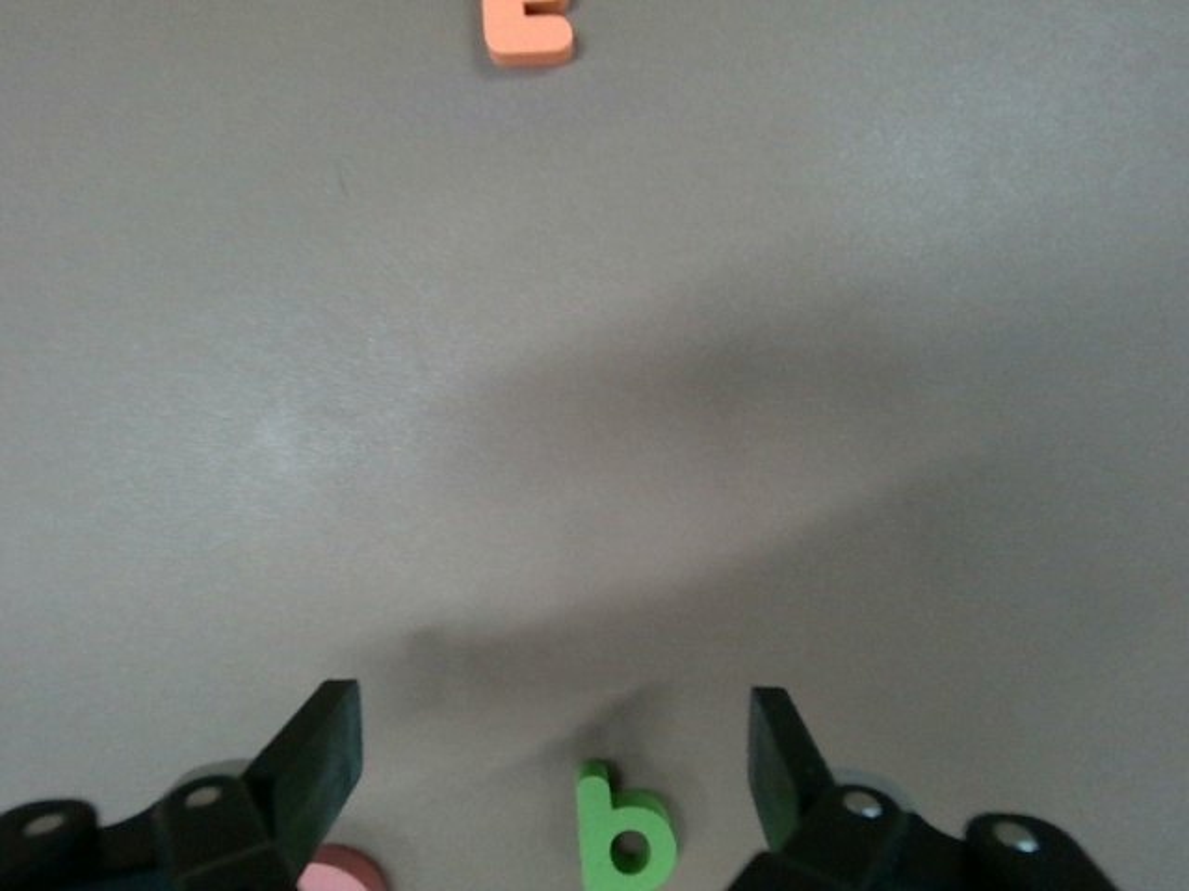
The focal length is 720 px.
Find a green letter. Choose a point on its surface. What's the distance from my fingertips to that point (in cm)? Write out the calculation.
Where the fingertips would meet: pixel (555, 725), depth: about 16.4 cm
Green letter: pixel (608, 815), depth: about 18.0 cm
Forward = object depth - fingertip depth = 18.0 - 16.4 = 1.6 cm
Right of the fingertips: about 1.2 cm
Down from the fingertips: about 2.9 cm
Distance = sqrt(forward^2 + right^2 + down^2) = sqrt(1.6^2 + 1.2^2 + 2.9^2) = 3.5 cm
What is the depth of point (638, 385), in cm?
18.0
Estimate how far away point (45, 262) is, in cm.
17.4
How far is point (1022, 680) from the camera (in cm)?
18.8
